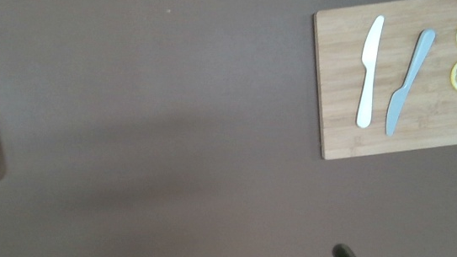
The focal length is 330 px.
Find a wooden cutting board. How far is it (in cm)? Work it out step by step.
Position in the image: (439, 115)
Opposite edges: (395, 1), (412, 148)
Size in pixels = √((412 - 395)² + (148 - 1)²) = 148 px
Actual size ≈ 23.8 cm
Distance = focal length · actual size / size in pixels = 330 · 23.8 / 148 = 53.1 cm
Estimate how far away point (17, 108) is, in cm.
54.3
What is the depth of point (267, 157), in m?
0.562
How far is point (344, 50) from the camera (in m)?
0.511
